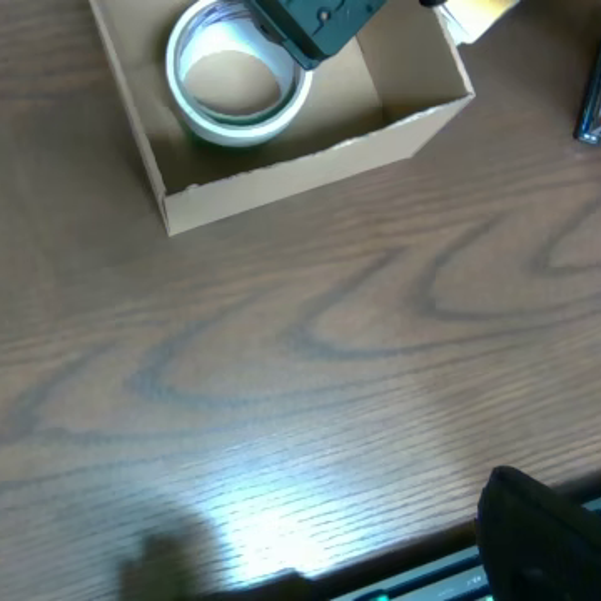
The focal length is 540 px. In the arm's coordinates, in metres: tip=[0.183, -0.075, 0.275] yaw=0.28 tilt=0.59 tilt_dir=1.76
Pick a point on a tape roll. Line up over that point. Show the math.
Tape roll: at (216, 27)
Where the gripper would land: (196, 403)
Offset right in the image ≈ 0.007 m
Offset up in the image ≈ 0.255 m
Image right, in the arm's axes = (cos(yaw), sin(yaw)) = (cos(0.28), sin(0.28)) = (0.961, 0.276)
Image up, in the arm's axes = (-sin(yaw), cos(yaw)) = (-0.276, 0.961)
Move = offset right · image right + offset up · image up = 0.007 · (0.961, 0.276) + 0.255 · (-0.276, 0.961) = (-0.064, 0.247) m
New position = tip + move = (0.183, -0.075) + (-0.064, 0.247) = (0.119, 0.172) m
Length of the move = √((-0.064)² + 0.247²) = 0.255 m
Lined up before the move (within 0.02 m)? 0.255 ≥ 0.02, so no
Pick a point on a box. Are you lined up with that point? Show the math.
Box: at (391, 89)
Where the gripper would land: (196, 403)
Offset right in the image ≈ 0.137 m
Offset up in the image ≈ 0.229 m
Image right, in the arm's axes = (cos(yaw), sin(yaw)) = (cos(0.28), sin(0.28)) = (0.961, 0.276)
Image up, in the arm's axes = (-sin(yaw), cos(yaw)) = (-0.276, 0.961)
Move = offset right · image right + offset up · image up = 0.137 · (0.961, 0.276) + 0.229 · (-0.276, 0.961) = (0.068, 0.258) m
New position = tip + move = (0.183, -0.075) + (0.068, 0.258) = (0.251, 0.183) m
Length of the move = √(0.068² + 0.258²) = 0.267 m
Lined up (within 0.02 m)? 0.267 ≥ 0.02, so no
